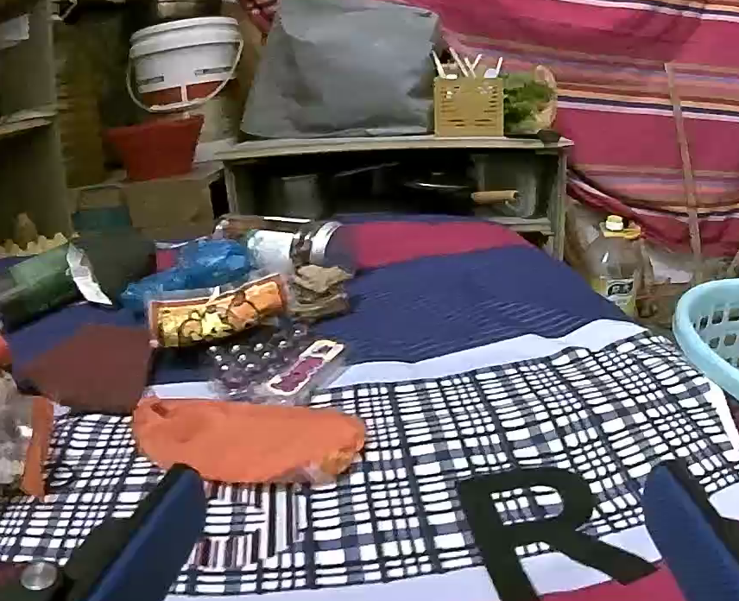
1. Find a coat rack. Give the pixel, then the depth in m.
I'd need a view that shows the coat rack, and this one doesn't.
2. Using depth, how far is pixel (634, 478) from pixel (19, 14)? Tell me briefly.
Straight line: 1.286 m.
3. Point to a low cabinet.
(394, 174)
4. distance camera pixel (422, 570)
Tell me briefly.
About 0.189 m.
